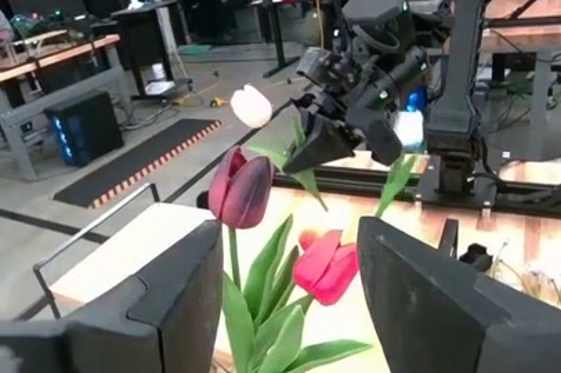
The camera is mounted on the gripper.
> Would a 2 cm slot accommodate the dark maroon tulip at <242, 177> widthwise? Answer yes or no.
no
